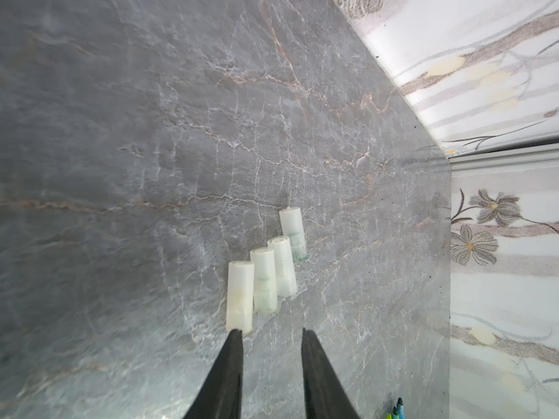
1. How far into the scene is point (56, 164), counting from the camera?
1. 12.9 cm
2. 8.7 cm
2. 8.7 cm
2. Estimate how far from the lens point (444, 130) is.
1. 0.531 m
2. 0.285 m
1. 0.531 m
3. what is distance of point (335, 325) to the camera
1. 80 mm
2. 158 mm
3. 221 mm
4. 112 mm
3. 221 mm
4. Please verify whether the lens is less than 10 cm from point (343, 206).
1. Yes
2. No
2. No
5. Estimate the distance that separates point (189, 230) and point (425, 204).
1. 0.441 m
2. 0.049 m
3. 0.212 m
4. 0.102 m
1. 0.441 m
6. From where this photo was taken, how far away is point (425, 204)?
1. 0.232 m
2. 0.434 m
2. 0.434 m
